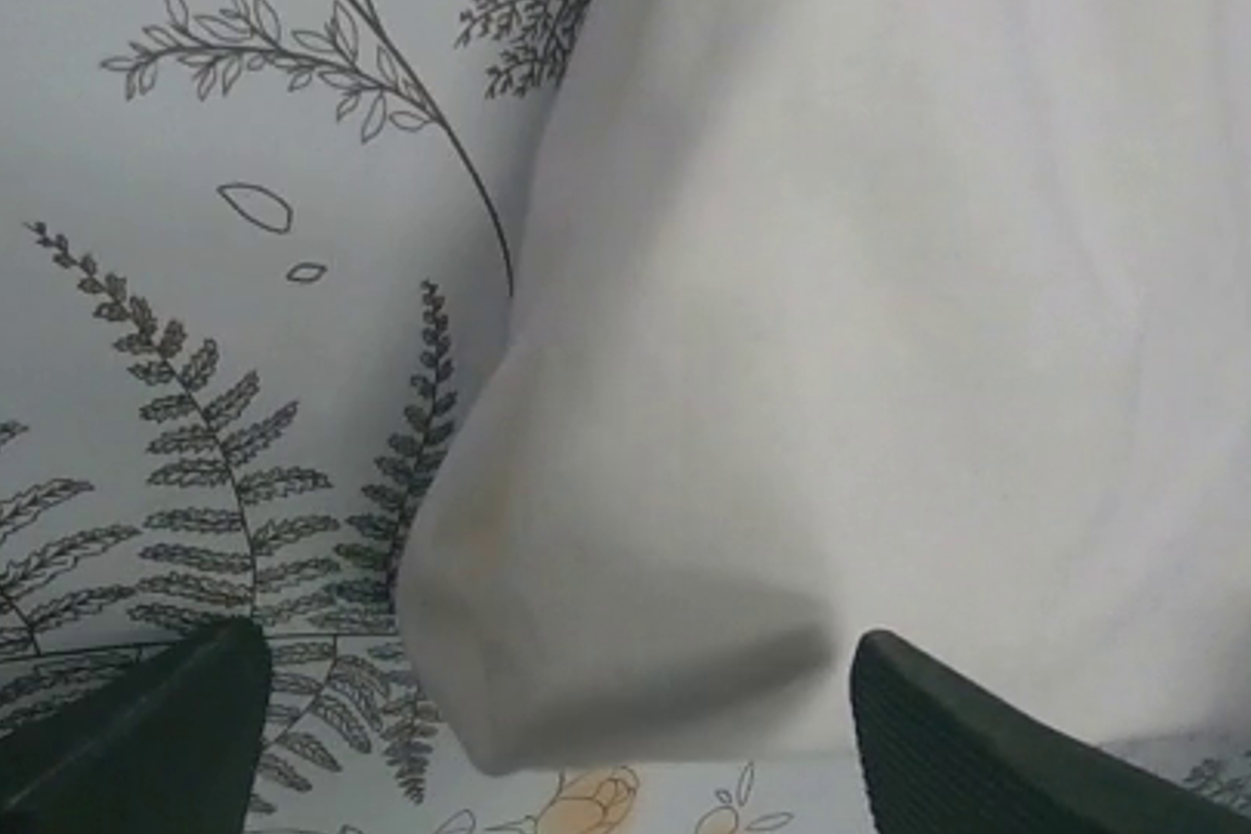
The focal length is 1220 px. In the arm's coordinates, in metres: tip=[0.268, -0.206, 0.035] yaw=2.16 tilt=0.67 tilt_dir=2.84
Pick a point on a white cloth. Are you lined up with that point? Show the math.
White cloth: at (1048, 261)
Where the gripper would land if lowered straight down: (548, 651)
Gap right in the image ~ 0.068 m
Gap up in the image ~ 0.042 m
Image right, in the arm's axes = (cos(yaw), sin(yaw)) = (cos(2.16), sin(2.16)) = (-0.556, 0.831)
Image up, in the arm's axes = (-sin(yaw), cos(yaw)) = (-0.831, -0.556)
Move = gap right * image right + gap up * image up = 0.068 * (-0.556, 0.831) + 0.042 * (-0.831, -0.556) = (-0.073, 0.033) m
Target = tip + move = (0.268, -0.206) + (-0.073, 0.033) = (0.195, -0.173) m
Distance to move = sqrt((-0.073)**2 + 0.033**2) = 0.080 m
Lined up (within 0.02 m)? 0.080 >= 0.02, so no
